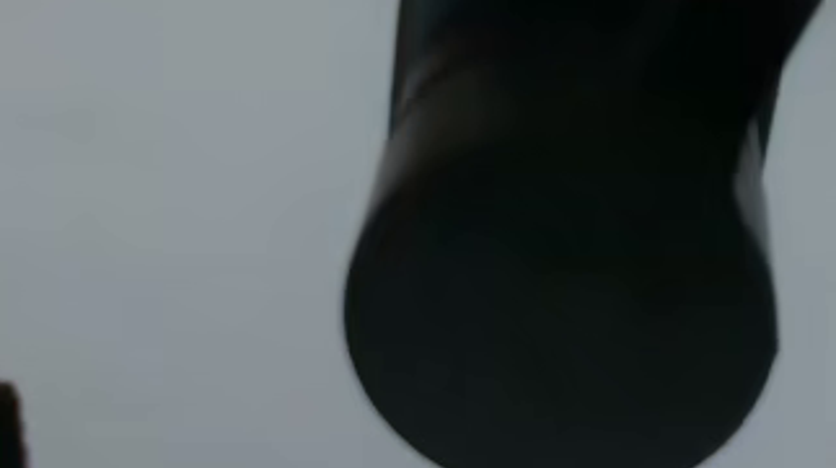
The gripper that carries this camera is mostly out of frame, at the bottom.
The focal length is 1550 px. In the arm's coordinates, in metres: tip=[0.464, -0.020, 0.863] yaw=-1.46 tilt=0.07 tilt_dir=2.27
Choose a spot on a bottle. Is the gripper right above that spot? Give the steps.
Bottle: at (586, 50)
Where the gripper would land: (549, 455)
Gap right in the picture ≈ 0.002 m
Gap up in the picture ≈ 0.028 m
Picture right, in the arm's axes = (cos(yaw), sin(yaw)) = (cos(-1.46), sin(-1.46)) = (0.111, -0.994)
Picture up, in the arm's axes = (-sin(yaw), cos(yaw)) = (0.994, 0.111)
Move = gap right × picture right + gap up × picture up = 0.002 × (0.111, -0.994) + 0.028 × (0.994, 0.111) = (0.028, 0.001) m
New position = tip + move = (0.464, -0.020) + (0.028, 0.001) = (0.492, -0.019) m
Length of the move = √(0.028² + 0.001²) = 0.028 m
Lined up (within 0.02 m)? 0.028 ≥ 0.02, so no
